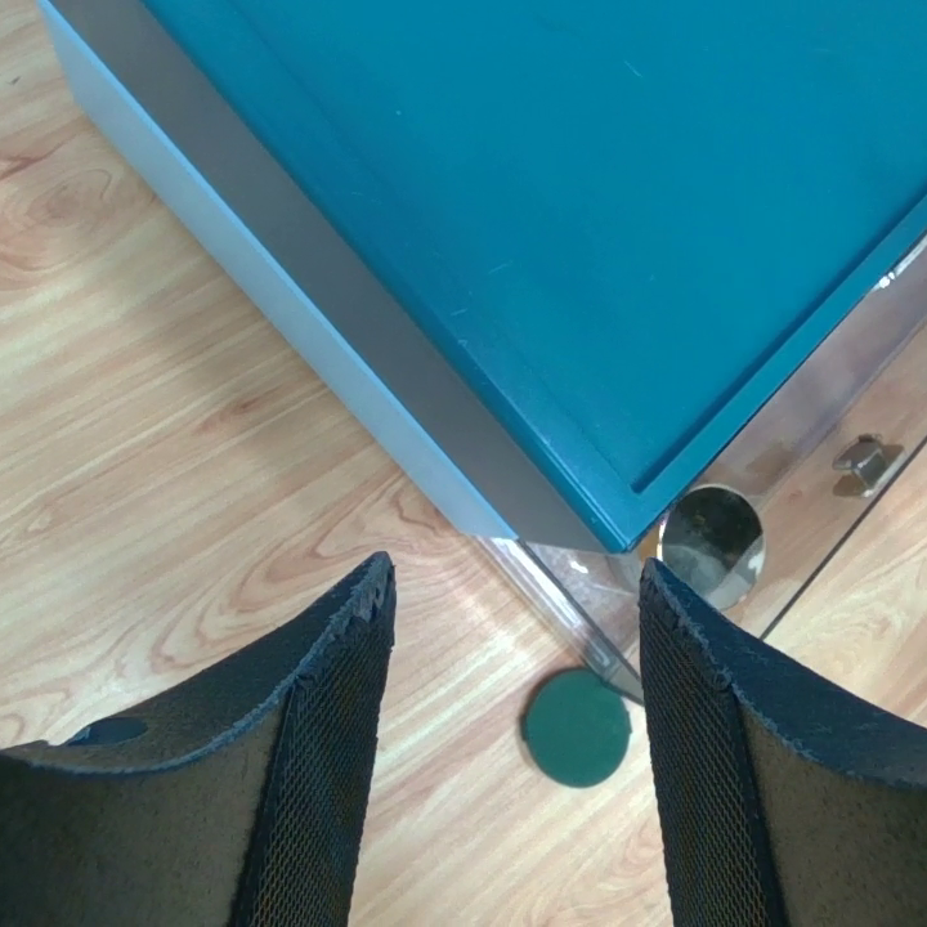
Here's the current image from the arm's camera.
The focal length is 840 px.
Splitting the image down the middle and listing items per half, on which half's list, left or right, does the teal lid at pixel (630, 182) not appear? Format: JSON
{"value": "left"}
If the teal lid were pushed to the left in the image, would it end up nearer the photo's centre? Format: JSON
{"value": "yes"}
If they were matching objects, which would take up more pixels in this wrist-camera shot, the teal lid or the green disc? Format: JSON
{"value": "the teal lid"}
